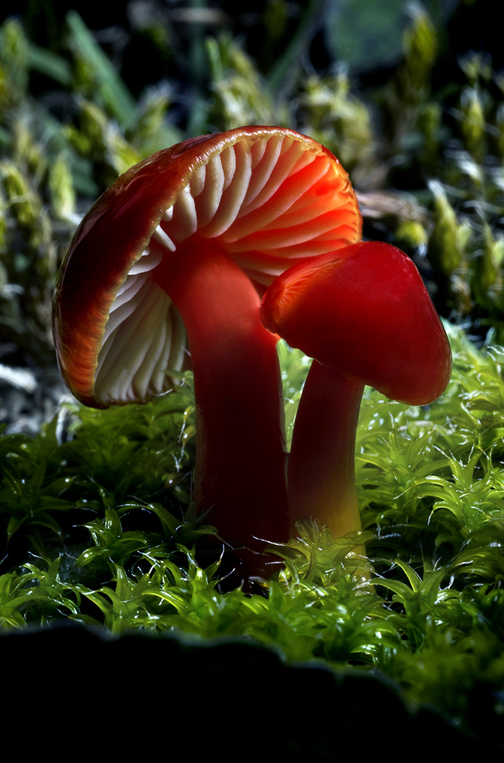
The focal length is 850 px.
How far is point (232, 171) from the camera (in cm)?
8.1
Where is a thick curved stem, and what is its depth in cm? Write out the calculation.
Pixel: (232, 395)
Edges: (205, 240), (259, 549)
Span in pixels = √((259 − 205)² + (549 − 240)²) = 314 px
Actual span ≈ 3.1 cm
Depth = focal length × actual span ÷ span in pixels = 850 × 3.1 ÷ 314 = 8.4 cm
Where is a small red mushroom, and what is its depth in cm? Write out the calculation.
Pixel: (206, 294)
Edges: (215, 136), (221, 535)
Span in pixels = √((221 − 215)² + (535 − 136)²) = 399 px
Actual span ≈ 4.0 cm
Depth = focal length × actual span ÷ span in pixels = 850 × 4.0 ÷ 399 = 8.5 cm
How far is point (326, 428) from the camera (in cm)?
8.1
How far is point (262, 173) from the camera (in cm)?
8.3
